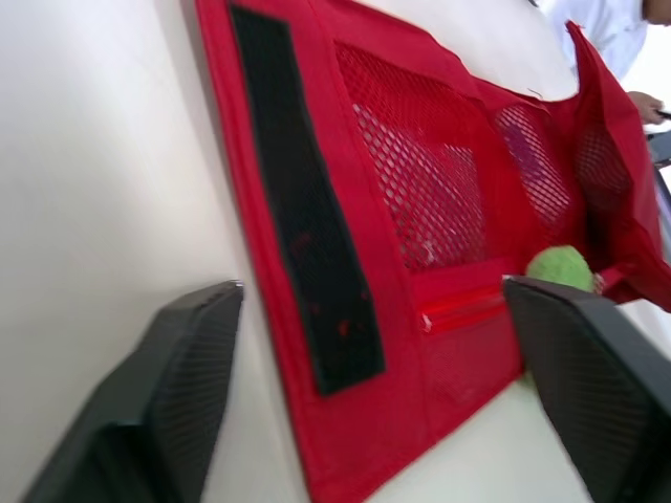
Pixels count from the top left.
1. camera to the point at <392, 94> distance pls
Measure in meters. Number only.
0.165
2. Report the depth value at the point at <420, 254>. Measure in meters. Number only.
0.143
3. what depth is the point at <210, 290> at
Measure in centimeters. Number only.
9.1
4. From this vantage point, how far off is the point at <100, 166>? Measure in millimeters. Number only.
88
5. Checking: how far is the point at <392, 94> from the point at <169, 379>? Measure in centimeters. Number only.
14.0
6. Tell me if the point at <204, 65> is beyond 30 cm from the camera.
No.
